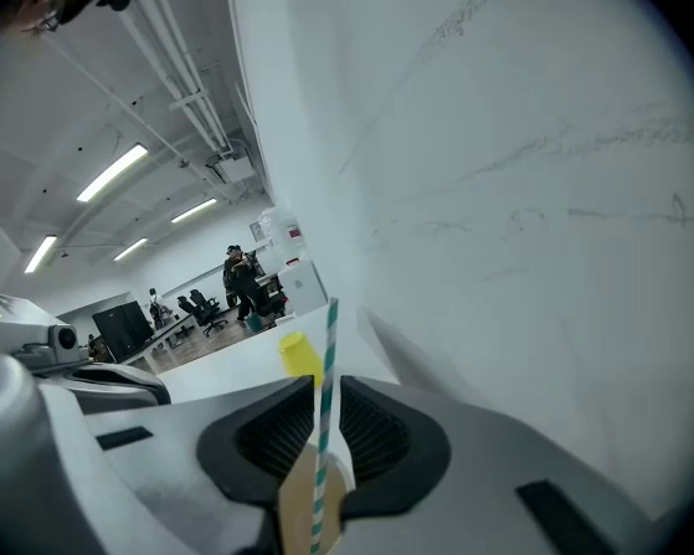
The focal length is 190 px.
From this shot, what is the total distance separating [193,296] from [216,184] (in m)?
2.816

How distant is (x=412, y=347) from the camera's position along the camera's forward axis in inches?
13.81

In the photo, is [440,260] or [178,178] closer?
[440,260]

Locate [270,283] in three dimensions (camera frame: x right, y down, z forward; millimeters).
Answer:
(-1223, 100, 2829)

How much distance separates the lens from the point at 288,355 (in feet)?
0.845

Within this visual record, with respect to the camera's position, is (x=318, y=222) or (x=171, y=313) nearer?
(x=318, y=222)

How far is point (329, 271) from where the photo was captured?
91.8 cm

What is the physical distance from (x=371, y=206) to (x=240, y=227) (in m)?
5.036

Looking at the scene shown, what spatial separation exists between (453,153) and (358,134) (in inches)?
6.21

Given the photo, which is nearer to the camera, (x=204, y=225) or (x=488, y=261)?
(x=488, y=261)

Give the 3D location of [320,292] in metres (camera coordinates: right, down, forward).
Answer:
(-0.211, 0.122, 1.506)

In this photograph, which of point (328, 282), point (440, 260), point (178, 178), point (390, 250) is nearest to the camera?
point (440, 260)

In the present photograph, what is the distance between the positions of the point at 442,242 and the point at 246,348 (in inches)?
21.06

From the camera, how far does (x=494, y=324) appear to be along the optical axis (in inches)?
6.03

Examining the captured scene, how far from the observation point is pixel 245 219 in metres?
4.322

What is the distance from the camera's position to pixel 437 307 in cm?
23.4

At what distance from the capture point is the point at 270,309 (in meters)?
2.422

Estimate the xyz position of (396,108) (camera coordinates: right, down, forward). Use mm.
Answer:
(52, -166, 147)

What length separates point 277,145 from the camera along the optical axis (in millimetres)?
836

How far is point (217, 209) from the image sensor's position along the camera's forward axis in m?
4.050

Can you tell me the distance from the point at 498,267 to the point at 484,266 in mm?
14

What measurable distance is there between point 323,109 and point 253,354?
0.565 m

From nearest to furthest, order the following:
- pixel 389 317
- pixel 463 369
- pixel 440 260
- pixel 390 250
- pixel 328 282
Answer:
pixel 440 260, pixel 463 369, pixel 390 250, pixel 389 317, pixel 328 282
